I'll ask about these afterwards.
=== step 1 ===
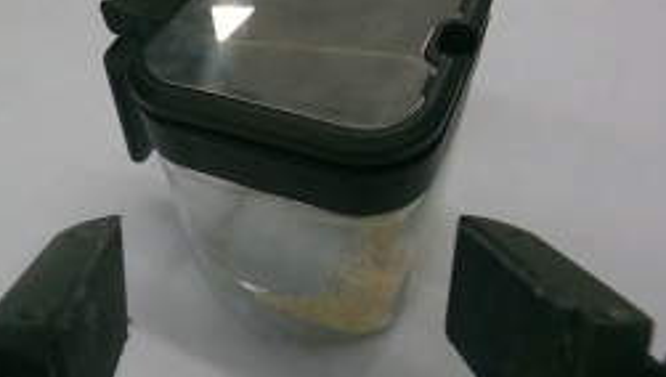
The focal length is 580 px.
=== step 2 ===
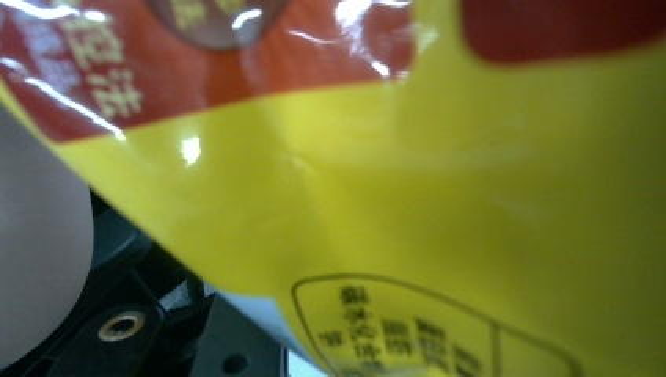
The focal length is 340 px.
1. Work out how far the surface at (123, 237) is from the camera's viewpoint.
about 268 mm
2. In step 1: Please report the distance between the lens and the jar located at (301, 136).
about 114 mm
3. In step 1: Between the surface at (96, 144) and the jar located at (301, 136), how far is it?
about 153 mm
